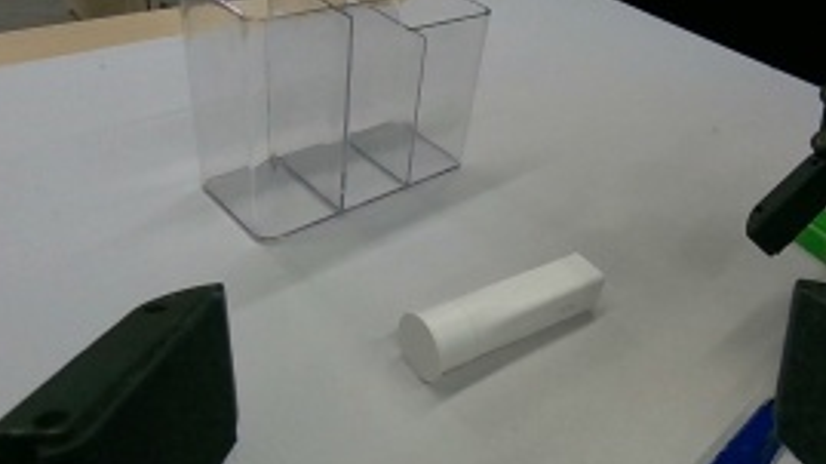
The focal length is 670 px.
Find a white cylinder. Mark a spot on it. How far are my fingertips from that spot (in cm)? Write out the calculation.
Where the fingertips would meet: at (511, 312), depth ~ 11.4 cm
White cylinder: at (502, 314), depth ~ 25.2 cm
Forward = object depth - fingertip depth = 25.2 - 11.4 = 13.8 cm
Right of the fingertips ~ 0.8 cm
Down from the fingertips ~ 1.0 cm
Distance = sqrt(forward**2 + right**2 + down**2) = sqrt(13.8**2 + 0.8**2 + 1.0**2) = 13.9 cm
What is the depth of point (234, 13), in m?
0.235
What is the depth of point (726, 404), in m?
0.261
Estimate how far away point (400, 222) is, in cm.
32.2
